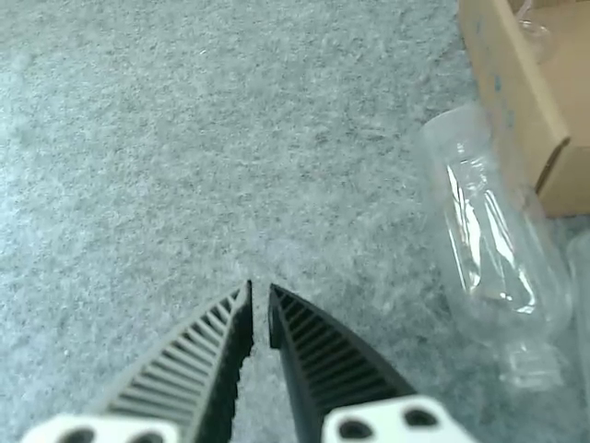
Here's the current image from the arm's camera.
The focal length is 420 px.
Prompt: camera to point [419, 105] distance pls
1: 24.1 centimetres 2: 46.1 centimetres
Response: 1

Prompt: From the camera's point of view, how much farther is point [122, 193] than point [530, 375]?
1: 9.6 centimetres 2: 20.3 centimetres 3: 2.1 centimetres 4: 4.5 centimetres
Response: 1

Prompt: Calculate the distance from point [342, 85] to point [336, 213].
1: 9.6 centimetres 2: 5.6 centimetres
Response: 1

Prompt: What's the spatial distance between point [175, 150] and point [122, 193]?
1: 4.1 centimetres 2: 2.2 centimetres
Response: 1

Prompt: Depth of point [342, 85] from the viewer?
1: 5.7 centimetres 2: 12.2 centimetres 3: 26.3 centimetres 4: 56.4 centimetres
Response: 3

Prompt: Distance between point [419, 105] and point [336, 200] please
1: 4.2 centimetres 2: 7.9 centimetres
Response: 2

Prompt: Compare the depth of point [336, 200] and point [175, 150]. Which is farther?
1: point [175, 150] 2: point [336, 200]
Response: 1

